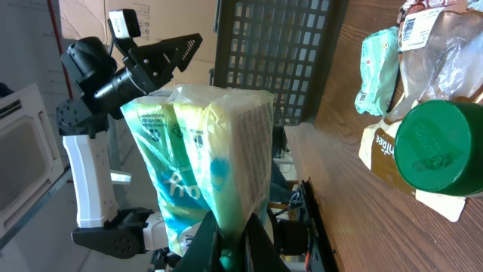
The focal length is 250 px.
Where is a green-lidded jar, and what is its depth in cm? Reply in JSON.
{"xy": [438, 146], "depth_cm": 16.0}
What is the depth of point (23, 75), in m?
2.90
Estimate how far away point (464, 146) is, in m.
0.14
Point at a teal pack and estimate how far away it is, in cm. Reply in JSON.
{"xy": [379, 60], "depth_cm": 33.3}
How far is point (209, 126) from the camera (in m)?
0.07
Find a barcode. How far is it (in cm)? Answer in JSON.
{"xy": [410, 23], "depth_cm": 27.5}
